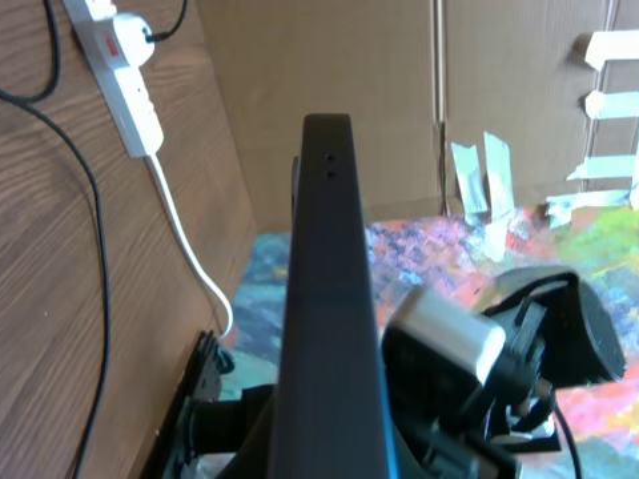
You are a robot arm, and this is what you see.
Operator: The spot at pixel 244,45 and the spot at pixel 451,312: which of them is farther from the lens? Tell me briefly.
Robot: The spot at pixel 244,45, it's more distant.
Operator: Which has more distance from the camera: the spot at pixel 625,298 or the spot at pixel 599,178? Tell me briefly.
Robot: I'd go with the spot at pixel 625,298.
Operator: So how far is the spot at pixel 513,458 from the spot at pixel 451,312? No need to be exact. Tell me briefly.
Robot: The distance is about 84mm.
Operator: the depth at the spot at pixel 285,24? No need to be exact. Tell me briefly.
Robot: It's roughly 813mm from the lens.
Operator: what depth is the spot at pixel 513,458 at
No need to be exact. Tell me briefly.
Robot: 198mm, roughly.
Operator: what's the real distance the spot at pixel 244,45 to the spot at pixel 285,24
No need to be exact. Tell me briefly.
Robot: Around 89mm, point to point.
